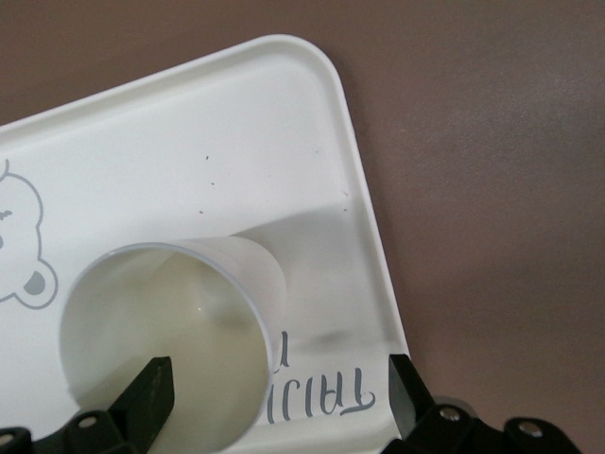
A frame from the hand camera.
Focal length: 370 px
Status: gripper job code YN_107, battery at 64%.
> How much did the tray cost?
Can't tell from the photo.
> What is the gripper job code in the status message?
YN_107
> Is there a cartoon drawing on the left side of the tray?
Yes, part of a cartoon drawn in grey lines is visible there.
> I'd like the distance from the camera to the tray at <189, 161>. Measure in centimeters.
20.0 centimetres
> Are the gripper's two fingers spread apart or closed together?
The gripper's fingers are spread apart.
